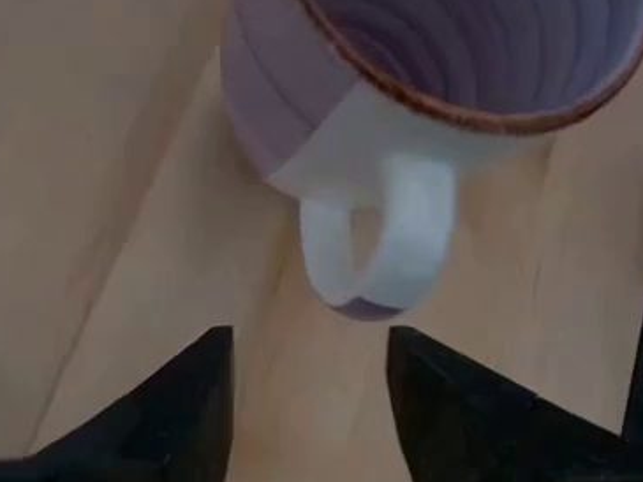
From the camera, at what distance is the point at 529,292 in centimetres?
22.7

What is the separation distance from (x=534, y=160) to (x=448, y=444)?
0.601 feet

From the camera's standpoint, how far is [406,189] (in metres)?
0.109

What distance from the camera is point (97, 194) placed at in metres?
0.176

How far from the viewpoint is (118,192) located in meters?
0.179

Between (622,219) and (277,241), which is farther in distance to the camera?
(622,219)

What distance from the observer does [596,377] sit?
230 millimetres

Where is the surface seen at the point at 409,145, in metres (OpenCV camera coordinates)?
(0.015, -0.017, 0.105)

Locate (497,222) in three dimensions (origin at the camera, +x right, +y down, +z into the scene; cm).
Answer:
(6.7, -0.7, 22.8)

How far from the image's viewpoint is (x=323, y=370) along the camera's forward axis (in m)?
0.192

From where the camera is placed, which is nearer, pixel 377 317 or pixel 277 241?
pixel 377 317

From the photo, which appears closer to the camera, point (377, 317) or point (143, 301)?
point (377, 317)

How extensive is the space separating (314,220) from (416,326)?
79 millimetres

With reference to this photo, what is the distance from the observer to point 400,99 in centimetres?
9.4

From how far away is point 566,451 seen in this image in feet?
0.208

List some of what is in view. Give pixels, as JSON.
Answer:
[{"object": "white handle", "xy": [374, 248]}]

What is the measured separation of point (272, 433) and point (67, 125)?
0.119 m

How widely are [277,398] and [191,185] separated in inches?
2.99
